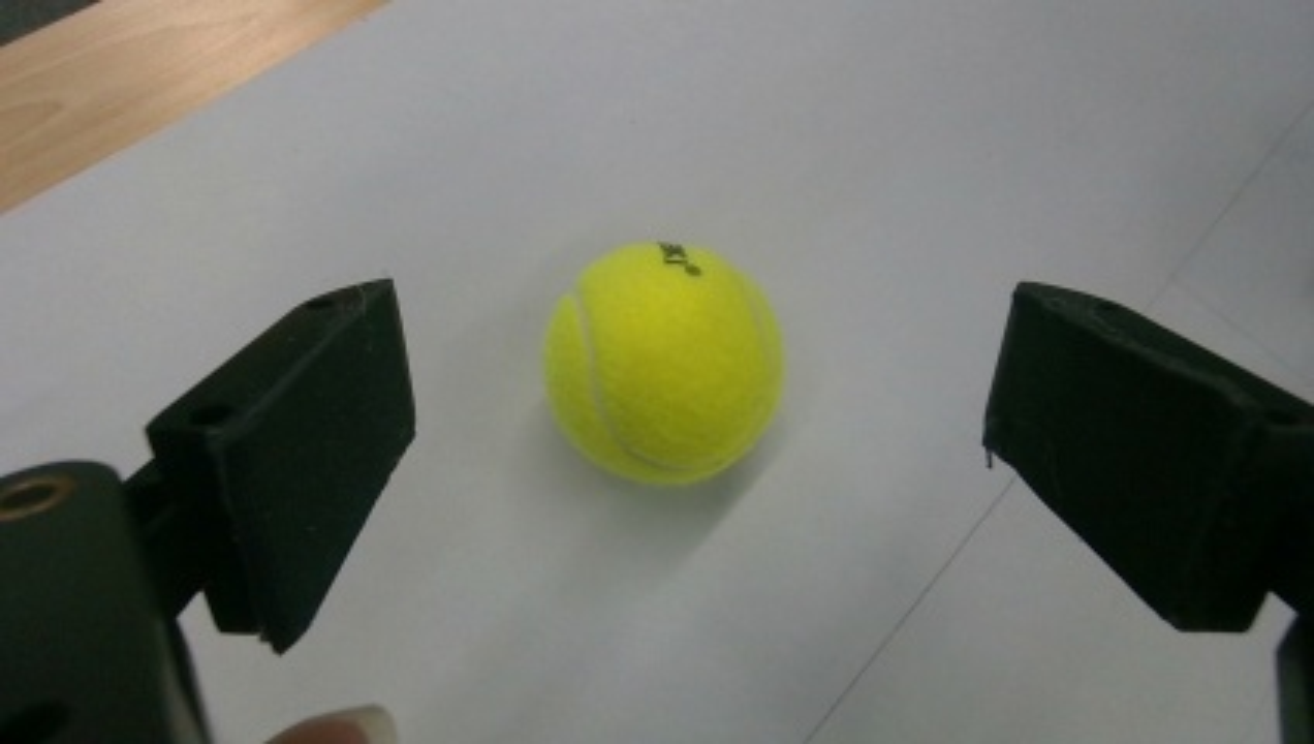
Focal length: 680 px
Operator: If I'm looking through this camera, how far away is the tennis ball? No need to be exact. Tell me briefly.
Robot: I'd estimate 158 mm.
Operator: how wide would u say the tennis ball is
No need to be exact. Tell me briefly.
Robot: Something like 62 mm.
